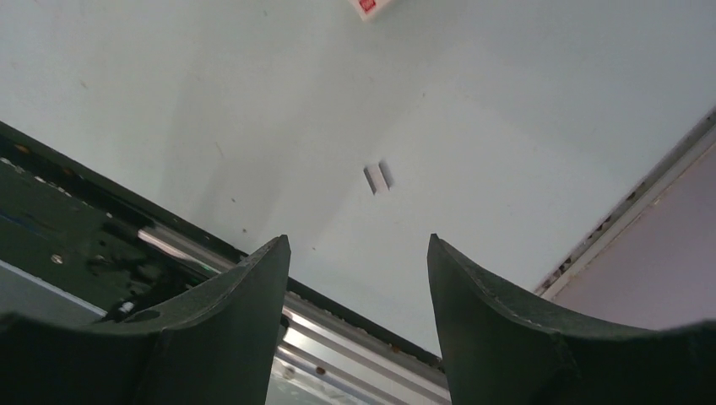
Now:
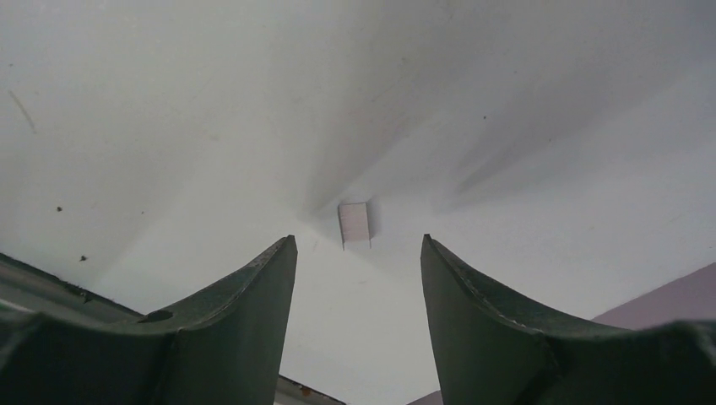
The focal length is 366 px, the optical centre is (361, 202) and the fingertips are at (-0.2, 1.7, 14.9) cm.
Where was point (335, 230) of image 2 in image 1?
[367, 186]
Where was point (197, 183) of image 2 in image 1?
[293, 172]
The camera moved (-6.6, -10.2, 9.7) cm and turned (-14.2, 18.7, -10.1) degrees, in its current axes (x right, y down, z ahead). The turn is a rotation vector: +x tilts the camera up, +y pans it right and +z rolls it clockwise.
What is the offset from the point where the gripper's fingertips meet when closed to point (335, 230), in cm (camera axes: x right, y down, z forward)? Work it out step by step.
In image 1: (367, 186)
Lens distortion: small
Without the rotation = (367, 186) rotated by (14.2, -18.7, 10.1) degrees = (253, 79)
Shift in y = 79 - 230 = -151 px
Pixels from centre = 79 - 202 = -123 px
Depth = (focal length * move down - pixels from centre * move ahead) / shift = (366 * (-10.2) - (-123) * 9.7) / (-151) = (-3733.2 - (-1193.1)) / (-151) = -2540.1 / (-151) = 16.8 cm
Right of the camera = (x - centre x) * depth / focal length = (335 - 361) * 16.8 / 366 = -1.2 cm
Down from the camera = (y - centre y) * depth / focal length = (230 - 202) * 16.8 / 366 = 1.3 cm
From the fingertips = (right, down, depth) - fingertips = (-1.2, 1.3, 16.8) - (-0.2, 1.7, 14.9) = (-1.0, -0.4, 1.9) cm
Between the fingers? maybe
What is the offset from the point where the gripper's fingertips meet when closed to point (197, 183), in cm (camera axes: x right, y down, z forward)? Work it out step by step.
In image 1: (293, 172)
Lens distortion: small
Without the rotation = (293, 172) rotated by (14.2, -18.7, 10.1) degrees = (164, 40)
Shift in y = 40 - 183 = -143 px
Pixels from centre = 40 - 202 = -162 px
Depth = (focal length * move down - pixels from centre * move ahead) / shift = (366 * (-10.2) - (-162) * 9.7) / (-143) = (-3733.2 - (-1571.4)) / (-143) = -2161.8 / (-143) = 15.1 cm
Right of the camera = (x - centre x) * depth / focal length = (197 - 361) * 15.1 / 366 = -6.8 cm
Down from the camera = (y - centre y) * depth / focal length = (183 - 202) * 15.1 / 366 = -0.8 cm
From the fingertips = (right, down, depth) - fingertips = (-6.8, -0.8, 15.1) - (-0.2, 1.7, 14.9) = (-6.6, -2.5, 0.2) cm
Between the fingers? no
